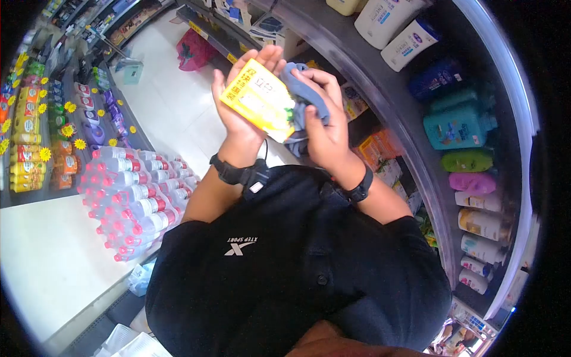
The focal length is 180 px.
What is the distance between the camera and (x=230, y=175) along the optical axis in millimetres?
316

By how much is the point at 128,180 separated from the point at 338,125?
85.6 centimetres

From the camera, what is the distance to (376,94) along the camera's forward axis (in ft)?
0.986

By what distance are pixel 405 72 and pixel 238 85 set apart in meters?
0.396

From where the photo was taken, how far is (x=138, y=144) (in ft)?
4.276

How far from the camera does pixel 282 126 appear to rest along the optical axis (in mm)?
243

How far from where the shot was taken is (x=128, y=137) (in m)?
1.225

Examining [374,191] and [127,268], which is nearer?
[374,191]

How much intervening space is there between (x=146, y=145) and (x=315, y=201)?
5.062 ft

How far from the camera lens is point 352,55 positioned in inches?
10.92

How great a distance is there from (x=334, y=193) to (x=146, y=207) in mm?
775

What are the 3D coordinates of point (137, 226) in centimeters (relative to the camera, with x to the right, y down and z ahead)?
(-50.6, 19.7, 57.3)

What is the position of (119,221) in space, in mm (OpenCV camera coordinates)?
(-616, 186, 567)

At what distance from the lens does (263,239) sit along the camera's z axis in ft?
0.990

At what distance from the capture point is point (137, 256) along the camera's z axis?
60.2cm

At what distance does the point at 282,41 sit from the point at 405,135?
0.442 meters

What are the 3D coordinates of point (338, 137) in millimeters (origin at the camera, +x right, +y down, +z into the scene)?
(101, -54, 236)

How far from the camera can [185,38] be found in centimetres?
120.9

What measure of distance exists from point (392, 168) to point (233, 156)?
0.577 meters
